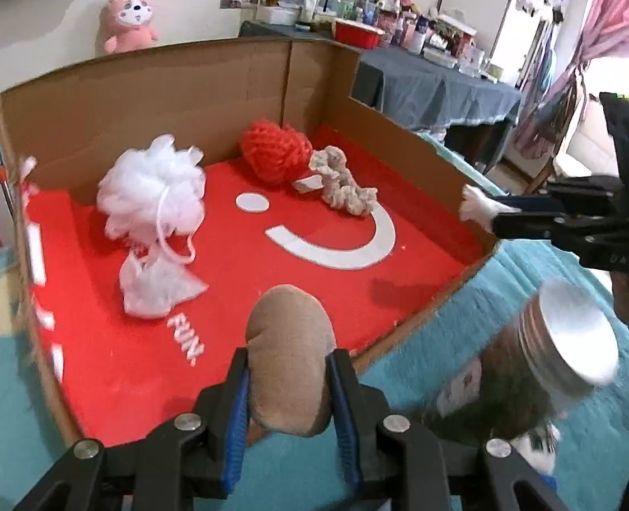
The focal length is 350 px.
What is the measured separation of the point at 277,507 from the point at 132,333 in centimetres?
14.0

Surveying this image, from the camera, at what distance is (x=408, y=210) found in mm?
353

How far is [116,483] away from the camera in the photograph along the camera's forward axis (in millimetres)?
57

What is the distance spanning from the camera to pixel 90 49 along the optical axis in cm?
75.2

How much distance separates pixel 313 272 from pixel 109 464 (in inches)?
8.57

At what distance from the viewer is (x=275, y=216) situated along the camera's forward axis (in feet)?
1.015

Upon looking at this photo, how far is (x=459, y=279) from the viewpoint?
0.248 metres

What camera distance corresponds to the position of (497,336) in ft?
0.477

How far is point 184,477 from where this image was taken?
0.195 ft

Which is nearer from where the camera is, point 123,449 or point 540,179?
point 123,449

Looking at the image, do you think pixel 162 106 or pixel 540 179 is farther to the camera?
pixel 540 179

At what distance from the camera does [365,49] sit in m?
0.952

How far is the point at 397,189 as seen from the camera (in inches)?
14.31

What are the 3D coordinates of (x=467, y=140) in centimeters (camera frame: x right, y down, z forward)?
(79.7, -59.9, 158.5)

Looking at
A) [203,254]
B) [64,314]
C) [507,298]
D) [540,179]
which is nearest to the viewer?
[64,314]

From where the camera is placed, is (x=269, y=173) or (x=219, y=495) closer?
(x=219, y=495)

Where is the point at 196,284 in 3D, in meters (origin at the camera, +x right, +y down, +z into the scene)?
(-0.084, 0.020, 0.233)

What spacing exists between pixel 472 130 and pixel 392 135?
4.853 ft

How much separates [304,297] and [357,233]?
0.664 ft

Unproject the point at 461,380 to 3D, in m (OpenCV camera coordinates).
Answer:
(0.079, 0.065, 0.162)

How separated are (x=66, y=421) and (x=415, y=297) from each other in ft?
0.834

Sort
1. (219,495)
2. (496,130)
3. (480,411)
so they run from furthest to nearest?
(496,130) > (480,411) > (219,495)

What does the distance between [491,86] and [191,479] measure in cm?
151.9
